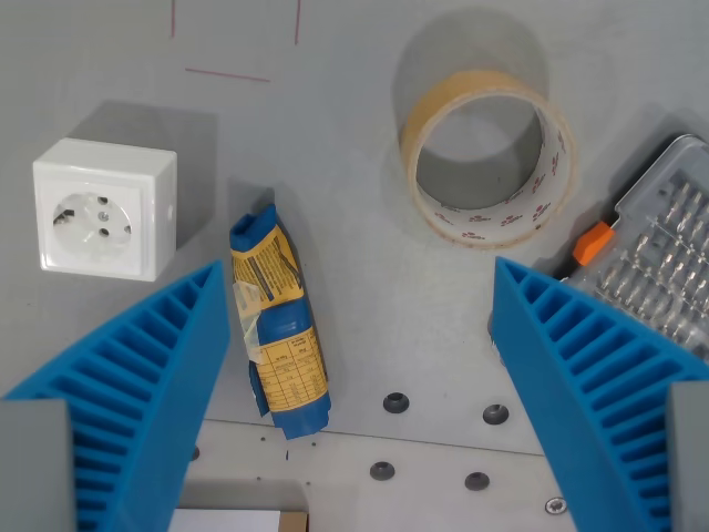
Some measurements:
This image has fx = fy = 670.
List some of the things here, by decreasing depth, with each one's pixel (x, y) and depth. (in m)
- blue and yellow package: [287, 374], 0.416 m
- clear drill bit case: [654, 268], 0.399 m
- masking tape roll: [509, 223], 0.369 m
- white power socket: [105, 210], 0.363 m

